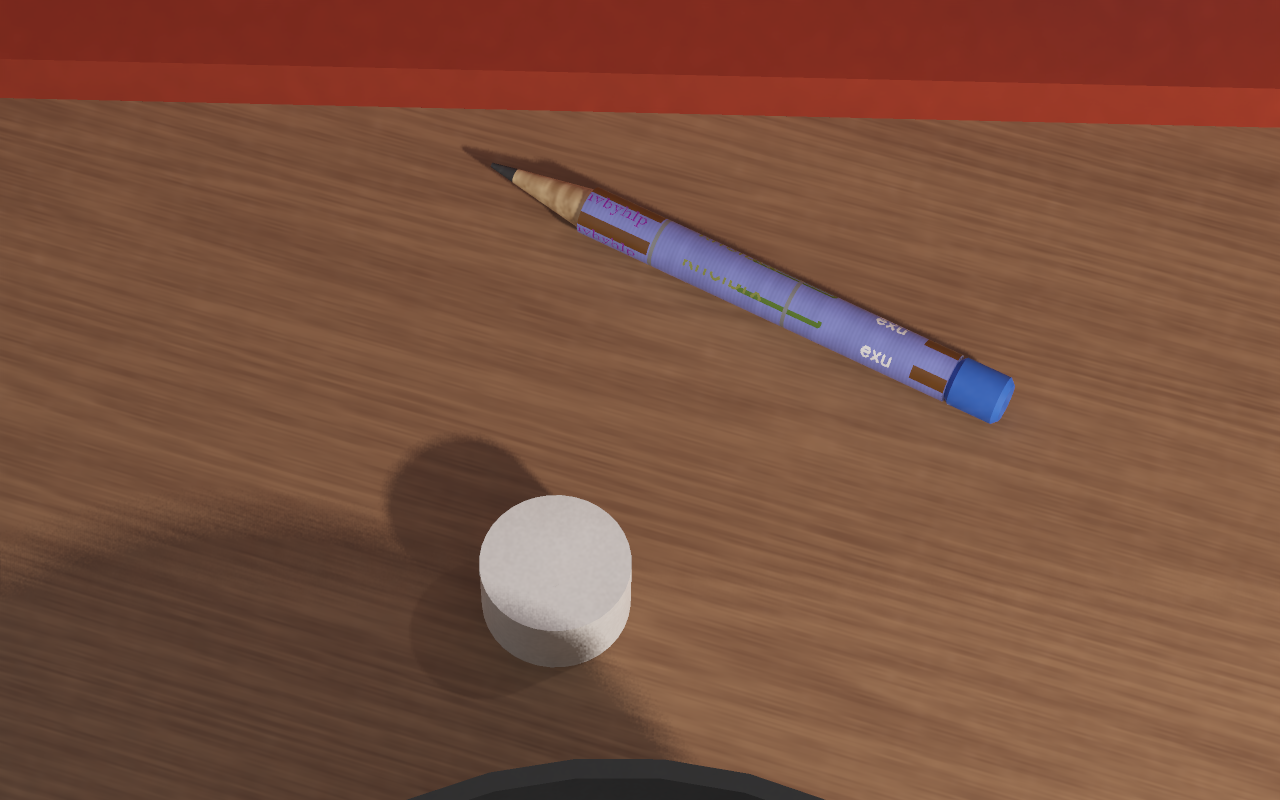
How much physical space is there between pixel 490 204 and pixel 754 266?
0.051 metres

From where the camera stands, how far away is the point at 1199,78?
1.708 feet

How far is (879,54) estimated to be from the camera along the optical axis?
522mm

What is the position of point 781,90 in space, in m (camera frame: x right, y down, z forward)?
(0.026, -0.056, 0.523)

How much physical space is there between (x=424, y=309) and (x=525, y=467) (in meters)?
0.037

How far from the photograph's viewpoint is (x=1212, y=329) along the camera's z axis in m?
0.507

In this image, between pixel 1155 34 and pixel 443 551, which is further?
pixel 1155 34

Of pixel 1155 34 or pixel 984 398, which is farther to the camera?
pixel 1155 34

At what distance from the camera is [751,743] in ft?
1.529

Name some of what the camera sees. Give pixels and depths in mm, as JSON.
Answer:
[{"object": "cap", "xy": [555, 580], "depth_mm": 465}]

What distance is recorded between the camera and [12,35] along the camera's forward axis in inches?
20.53

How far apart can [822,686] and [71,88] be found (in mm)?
178

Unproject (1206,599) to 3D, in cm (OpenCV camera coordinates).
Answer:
(9.5, 3.3, 48.1)

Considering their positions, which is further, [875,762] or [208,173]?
[208,173]

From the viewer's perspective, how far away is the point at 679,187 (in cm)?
52.1

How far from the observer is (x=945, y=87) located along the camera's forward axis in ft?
1.709

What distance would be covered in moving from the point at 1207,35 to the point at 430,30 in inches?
5.59

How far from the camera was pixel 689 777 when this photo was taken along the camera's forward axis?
0.409m
